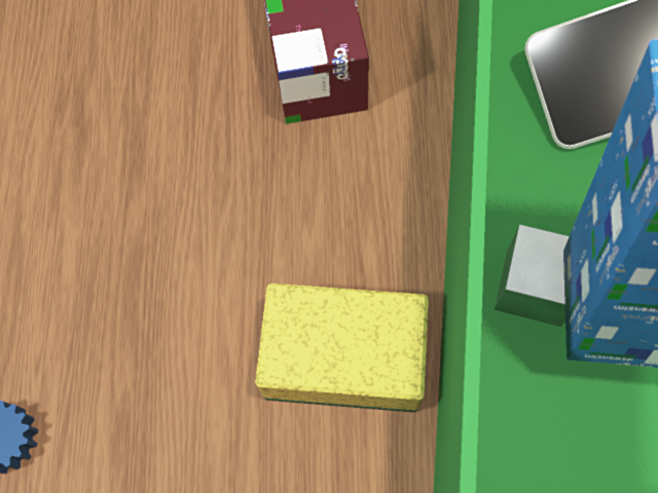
please estimate depth for the cube seen at x=534, y=276
A) 20.3 cm
B) 42.5 cm
Answer:
B)
How far does the camera sit from the sponge seen at x=343, y=347?
A) 26.7 cm
B) 41.5 cm
Answer:
B)
How big is the depth gap between point x=380, y=40 and point x=594, y=345?
A) 8.4 cm
B) 4.8 cm
C) 2.7 cm
D) 14.9 cm
Answer:
D)
how far the cube seen at x=534, y=276 from point x=101, y=158
A) 5.9 cm
B) 58.7 cm
C) 27.3 cm
D) 12.7 cm
Answer:
C)
